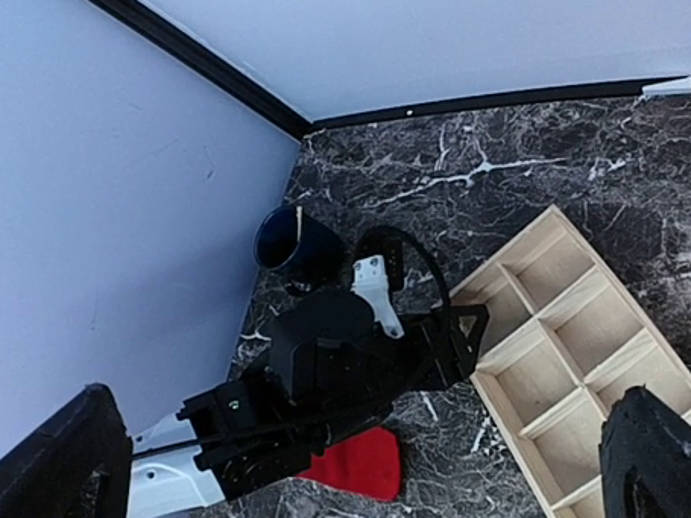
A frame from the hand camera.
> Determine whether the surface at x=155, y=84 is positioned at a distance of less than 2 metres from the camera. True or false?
true
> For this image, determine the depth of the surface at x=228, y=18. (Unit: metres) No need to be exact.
0.65
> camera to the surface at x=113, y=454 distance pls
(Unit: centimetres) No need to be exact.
8
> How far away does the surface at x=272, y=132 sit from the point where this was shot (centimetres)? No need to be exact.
89
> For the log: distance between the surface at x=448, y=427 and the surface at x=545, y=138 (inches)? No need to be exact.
13
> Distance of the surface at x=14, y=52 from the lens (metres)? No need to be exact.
0.55
